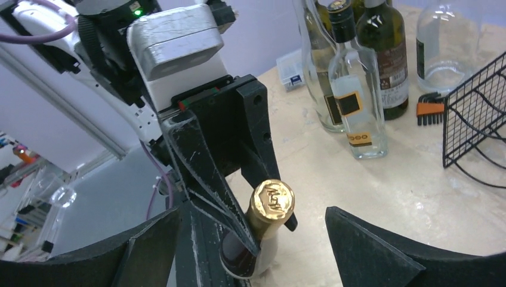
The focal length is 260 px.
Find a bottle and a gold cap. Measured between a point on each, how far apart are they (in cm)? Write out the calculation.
Bottle: at (354, 76), depth ≈ 35.6 cm
Gold cap: at (269, 212), depth ≈ 16.7 cm
Offset in the image plane ≈ 18.8 cm
Depth offset = 35.6 - 16.7 = 18.9 cm
Distance = √(offset in the image plane² + depth offset²) = √(18.8² + 18.9²) = 26.7 cm
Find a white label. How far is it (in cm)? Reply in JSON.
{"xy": [394, 95], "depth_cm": 47.1}
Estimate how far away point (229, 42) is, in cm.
79.8
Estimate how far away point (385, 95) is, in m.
0.47
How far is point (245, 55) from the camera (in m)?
0.84
